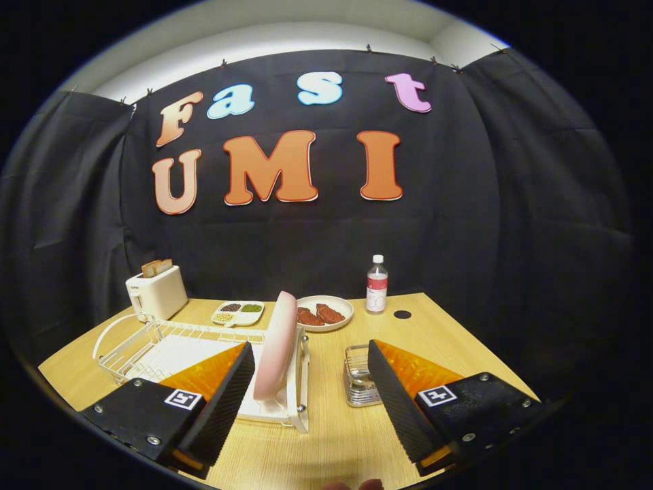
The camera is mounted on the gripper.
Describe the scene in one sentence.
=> A gripper with two orange and black fingers reaches over a wooden table with kitchen items on it, in front of a black curtain with colorful letters.
Camera-to-wooden table at 445,340 range? Answer in cm.
=> 42.5
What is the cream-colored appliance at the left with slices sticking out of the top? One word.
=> Toaster
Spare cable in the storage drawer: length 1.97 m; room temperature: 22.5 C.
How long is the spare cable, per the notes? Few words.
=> 1.97 m
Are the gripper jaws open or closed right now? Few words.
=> They're open
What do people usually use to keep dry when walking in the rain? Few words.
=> An umbrella or raincoat
